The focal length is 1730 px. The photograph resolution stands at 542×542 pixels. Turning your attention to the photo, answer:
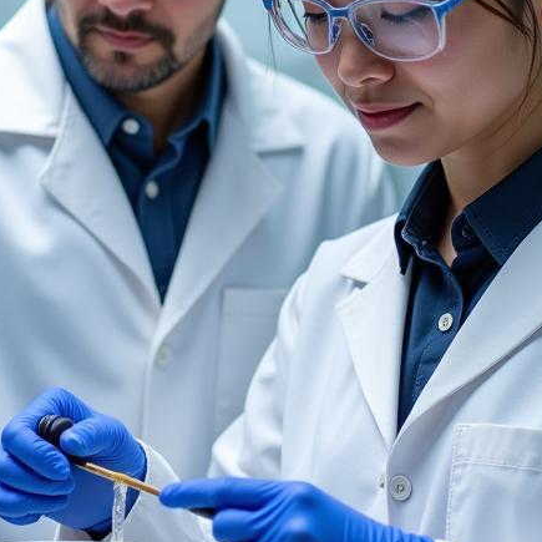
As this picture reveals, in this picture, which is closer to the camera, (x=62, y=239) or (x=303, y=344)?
(x=303, y=344)

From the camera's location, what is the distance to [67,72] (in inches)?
82.8

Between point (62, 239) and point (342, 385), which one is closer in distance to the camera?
point (342, 385)

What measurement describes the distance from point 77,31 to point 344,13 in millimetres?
641

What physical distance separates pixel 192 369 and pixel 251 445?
325 millimetres

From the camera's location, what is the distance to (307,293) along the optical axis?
1.72m

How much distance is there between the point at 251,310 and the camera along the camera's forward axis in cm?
205

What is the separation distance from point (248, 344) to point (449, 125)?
0.66 metres

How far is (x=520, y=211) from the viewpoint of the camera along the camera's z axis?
59.4 inches

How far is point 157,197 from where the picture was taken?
82.6 inches

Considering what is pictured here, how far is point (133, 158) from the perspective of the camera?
83.1 inches

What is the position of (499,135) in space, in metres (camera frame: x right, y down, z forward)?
(0.20, -0.12, 1.54)

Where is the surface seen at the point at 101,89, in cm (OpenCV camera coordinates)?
(-20, -22, 209)

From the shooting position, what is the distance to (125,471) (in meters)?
1.55

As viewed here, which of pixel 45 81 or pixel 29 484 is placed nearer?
pixel 29 484

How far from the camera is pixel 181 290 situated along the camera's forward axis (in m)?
2.01

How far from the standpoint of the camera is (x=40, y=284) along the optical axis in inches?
78.4

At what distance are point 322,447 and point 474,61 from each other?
376 millimetres

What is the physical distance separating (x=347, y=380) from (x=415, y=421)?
0.14 m

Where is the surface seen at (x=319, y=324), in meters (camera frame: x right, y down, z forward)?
(0.05, 0.05, 1.66)

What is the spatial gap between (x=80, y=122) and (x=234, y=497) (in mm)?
907
